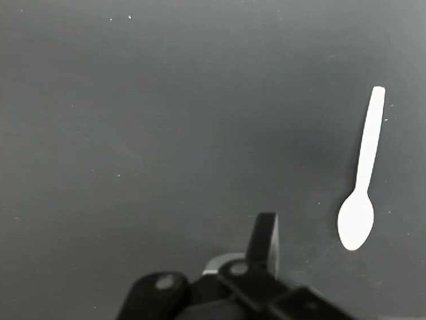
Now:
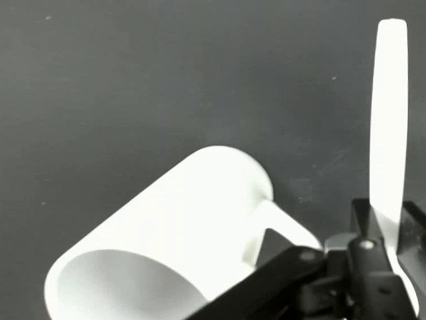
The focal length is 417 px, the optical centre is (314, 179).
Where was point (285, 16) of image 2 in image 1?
[285, 168]
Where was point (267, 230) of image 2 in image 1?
hidden
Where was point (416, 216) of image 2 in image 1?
on the gripper
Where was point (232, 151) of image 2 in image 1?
hidden
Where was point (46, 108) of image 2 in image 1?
[107, 236]
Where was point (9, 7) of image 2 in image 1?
[89, 171]
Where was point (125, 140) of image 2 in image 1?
[168, 255]
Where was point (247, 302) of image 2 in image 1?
on the gripper
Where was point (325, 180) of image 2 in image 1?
[316, 272]
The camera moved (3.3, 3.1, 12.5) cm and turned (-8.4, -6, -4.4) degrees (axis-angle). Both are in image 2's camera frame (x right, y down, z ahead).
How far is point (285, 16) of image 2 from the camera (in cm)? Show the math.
In image 1: (285, 168)
Lens distortion: small
Corrected for the turn = (285, 168) rotated by (8.4, 6, 4.4) degrees = (332, 106)
Disparity in y = 106 - 16 = 90 px
Pixels from centre = 106 - 179 = -73 px
Depth = (focal length × move down - pixels from centre × move ahead) / disparity = (417 × 3.1 - (-73) × 12.5) / 90 = (1292.7 - (-912.5)) / 90 = 2205.2 / 90 = 24.5 cm
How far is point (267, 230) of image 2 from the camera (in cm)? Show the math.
In image 1: hidden, so can't triangulate
Estimated depth ≈ 32.0 cm
